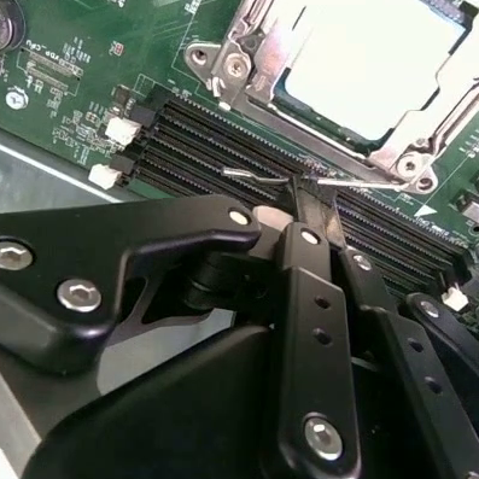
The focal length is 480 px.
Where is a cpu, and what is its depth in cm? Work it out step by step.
Location: (373, 50)
Edges: (316, 26), (432, 92)
Apparent size = sqrt((432 - 316)**2 + (92 - 26)**2) = 133 px
True size ~ 4.3 cm
Depth = focal length * true size / apparent size = 480 * 4.3 / 133 = 15.5 cm
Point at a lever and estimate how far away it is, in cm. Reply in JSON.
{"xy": [256, 175], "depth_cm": 18.2}
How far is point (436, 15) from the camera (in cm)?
14.0
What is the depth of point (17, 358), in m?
0.07
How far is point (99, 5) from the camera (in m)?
0.15
